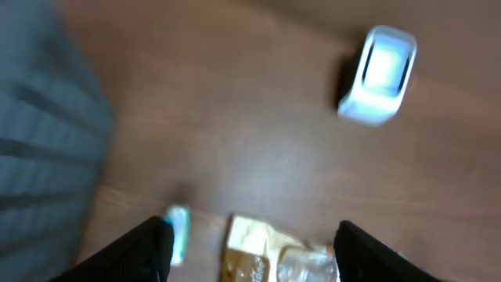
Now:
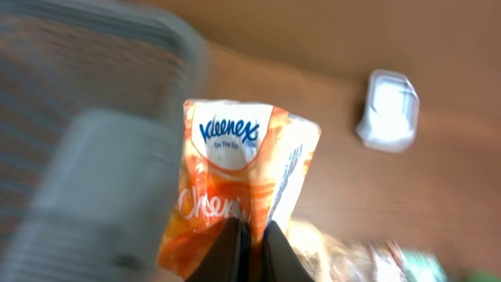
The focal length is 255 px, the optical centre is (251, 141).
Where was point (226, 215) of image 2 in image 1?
moved
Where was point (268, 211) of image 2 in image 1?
moved
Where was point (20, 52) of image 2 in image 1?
out of view
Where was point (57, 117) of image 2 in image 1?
out of view
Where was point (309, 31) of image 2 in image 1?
out of view
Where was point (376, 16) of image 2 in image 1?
out of view
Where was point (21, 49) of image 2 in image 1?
out of view
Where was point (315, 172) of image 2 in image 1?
[281, 156]
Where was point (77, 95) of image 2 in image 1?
out of view
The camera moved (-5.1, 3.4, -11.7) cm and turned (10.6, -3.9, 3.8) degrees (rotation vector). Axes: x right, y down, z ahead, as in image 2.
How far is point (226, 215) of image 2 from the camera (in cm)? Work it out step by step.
Match in image 1: it moved, so can't triangulate
Depth ≈ 9.6 cm
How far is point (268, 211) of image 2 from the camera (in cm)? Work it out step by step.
Match in image 1: it moved, so can't triangulate
Depth ≈ 8.4 cm
